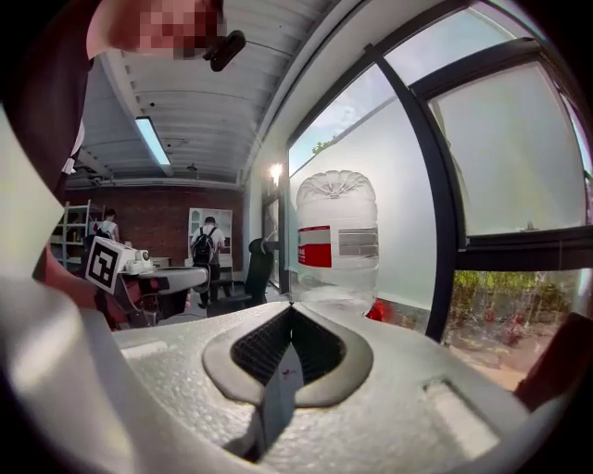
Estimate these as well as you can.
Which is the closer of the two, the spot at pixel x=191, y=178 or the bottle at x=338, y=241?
That's the bottle at x=338, y=241.
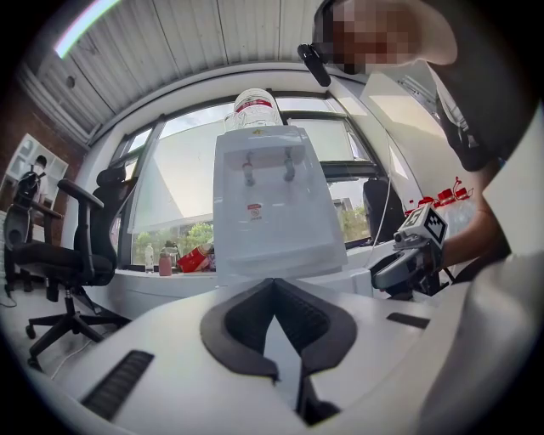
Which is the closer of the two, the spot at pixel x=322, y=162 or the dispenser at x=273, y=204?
That's the dispenser at x=273, y=204.
